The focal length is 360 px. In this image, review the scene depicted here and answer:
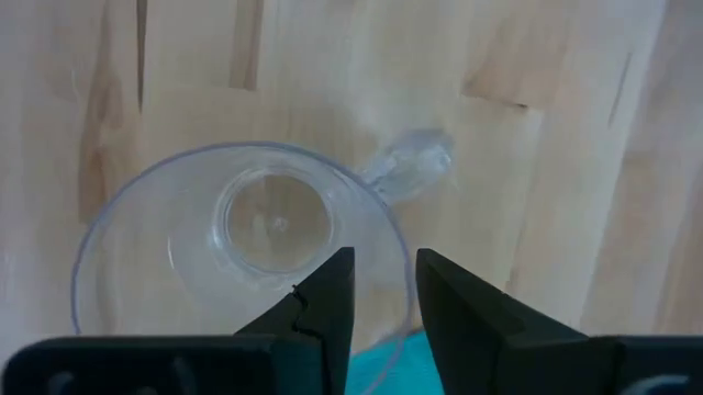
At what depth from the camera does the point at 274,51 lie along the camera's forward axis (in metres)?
0.15

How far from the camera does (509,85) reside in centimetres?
16.7

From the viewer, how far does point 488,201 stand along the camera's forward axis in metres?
0.18

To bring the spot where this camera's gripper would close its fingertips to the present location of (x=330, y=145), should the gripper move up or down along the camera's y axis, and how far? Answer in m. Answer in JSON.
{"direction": "up", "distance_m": 0.044}

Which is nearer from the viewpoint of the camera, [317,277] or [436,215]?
[317,277]

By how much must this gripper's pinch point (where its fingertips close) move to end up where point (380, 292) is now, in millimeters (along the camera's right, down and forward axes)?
(3, 26, 67)

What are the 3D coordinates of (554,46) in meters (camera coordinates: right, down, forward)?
(0.094, -0.073, 0.166)

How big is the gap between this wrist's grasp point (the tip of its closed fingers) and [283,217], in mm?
69

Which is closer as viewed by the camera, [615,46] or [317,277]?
[317,277]

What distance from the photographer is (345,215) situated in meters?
0.17

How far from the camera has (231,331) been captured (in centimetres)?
16.9

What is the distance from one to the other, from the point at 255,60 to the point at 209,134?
3.7 cm

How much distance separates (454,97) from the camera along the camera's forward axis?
16.4cm

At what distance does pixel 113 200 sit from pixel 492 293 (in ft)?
0.51

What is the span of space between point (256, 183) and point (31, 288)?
0.11m

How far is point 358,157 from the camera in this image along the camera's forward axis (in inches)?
6.43

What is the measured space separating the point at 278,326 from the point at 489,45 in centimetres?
15.7

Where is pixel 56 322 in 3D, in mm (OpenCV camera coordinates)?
(-133, 54, 157)

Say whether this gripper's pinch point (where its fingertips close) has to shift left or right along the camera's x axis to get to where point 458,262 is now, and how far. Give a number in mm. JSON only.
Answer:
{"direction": "right", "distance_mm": 42}

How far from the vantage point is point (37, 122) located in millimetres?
142

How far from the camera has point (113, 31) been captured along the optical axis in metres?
0.14

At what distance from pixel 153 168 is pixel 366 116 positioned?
0.10 meters

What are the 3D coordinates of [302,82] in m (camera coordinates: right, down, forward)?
(-0.023, -0.051, 0.154)

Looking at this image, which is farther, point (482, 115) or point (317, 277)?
point (482, 115)

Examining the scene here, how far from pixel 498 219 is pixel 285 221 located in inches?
4.14
